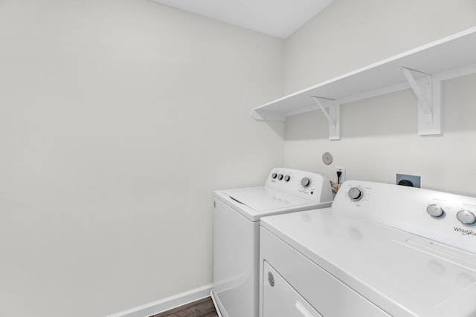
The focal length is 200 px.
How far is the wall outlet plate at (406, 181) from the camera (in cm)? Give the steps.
Endpoints: (395, 179), (421, 182)
Real span ≈ 13.0 cm
Span in the image = √((421 − 395)² + (182 − 179)²) = 26 px
Depth = focal length × real span / span in the image = 200 × 13.0 / 26 = 100.0 cm
